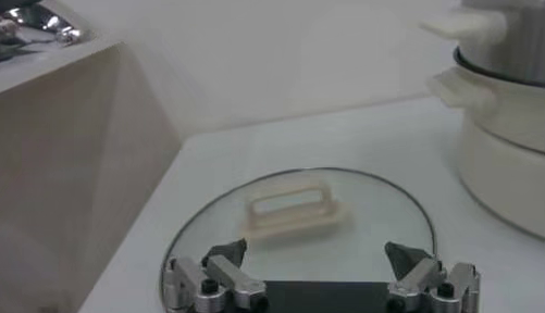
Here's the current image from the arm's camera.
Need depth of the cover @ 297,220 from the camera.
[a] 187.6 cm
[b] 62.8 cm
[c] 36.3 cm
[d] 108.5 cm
[c]
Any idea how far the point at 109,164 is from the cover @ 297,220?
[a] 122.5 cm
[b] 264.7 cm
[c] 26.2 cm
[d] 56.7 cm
[d]
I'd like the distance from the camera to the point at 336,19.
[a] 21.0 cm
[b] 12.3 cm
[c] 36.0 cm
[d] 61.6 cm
[d]
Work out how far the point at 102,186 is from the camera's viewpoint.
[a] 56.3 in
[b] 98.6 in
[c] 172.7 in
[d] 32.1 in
[d]
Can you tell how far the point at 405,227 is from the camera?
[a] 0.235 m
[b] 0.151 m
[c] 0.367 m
[c]
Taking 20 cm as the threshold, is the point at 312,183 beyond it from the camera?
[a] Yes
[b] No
[a]
